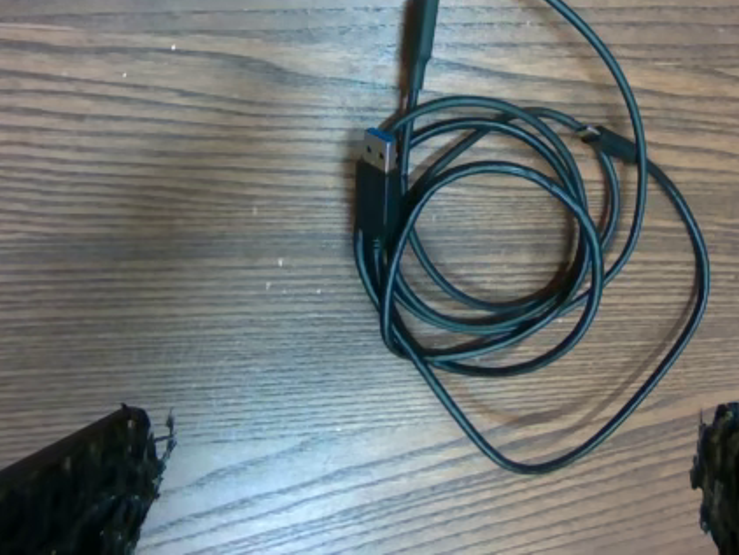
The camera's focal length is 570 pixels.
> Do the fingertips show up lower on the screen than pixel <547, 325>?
Yes
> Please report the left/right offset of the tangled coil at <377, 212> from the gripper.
Left by 2.1cm
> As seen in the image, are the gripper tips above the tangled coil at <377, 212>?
No
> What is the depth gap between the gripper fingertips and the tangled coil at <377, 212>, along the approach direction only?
About 12.0cm
